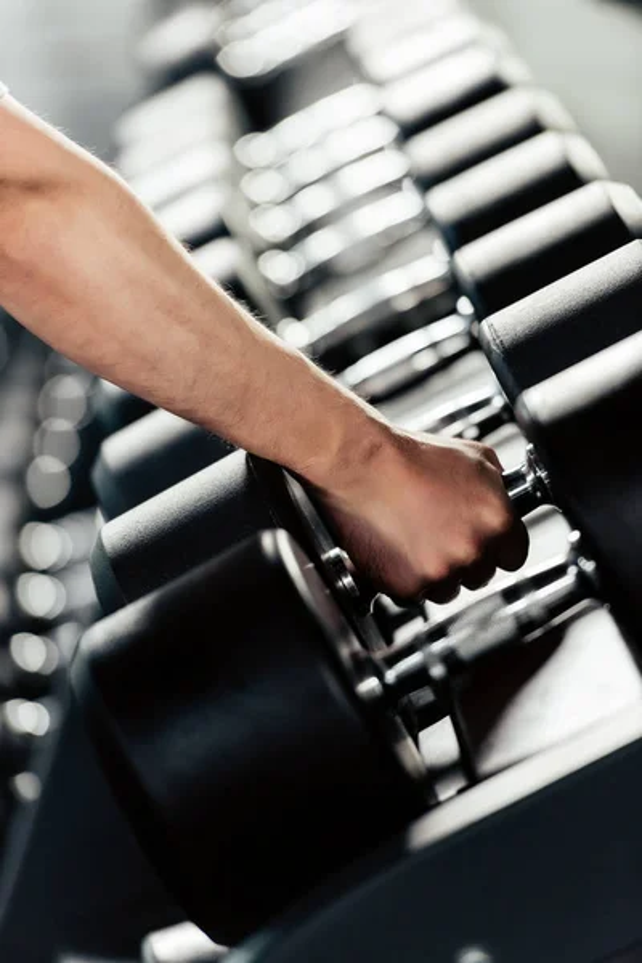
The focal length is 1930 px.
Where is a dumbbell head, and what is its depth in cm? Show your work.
Pixel: (246, 735)
Edges: (195, 572), (297, 896)
Size in pixels = √((297 − 195)² + (896 − 572)²) = 340 px
Actual size ≈ 16.0 cm
Depth = focal length × actual size / size in pixels = 1930 × 16.0 / 340 = 90.8 cm
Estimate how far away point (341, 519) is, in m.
1.054
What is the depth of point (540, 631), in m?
1.044
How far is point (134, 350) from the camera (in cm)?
98.7
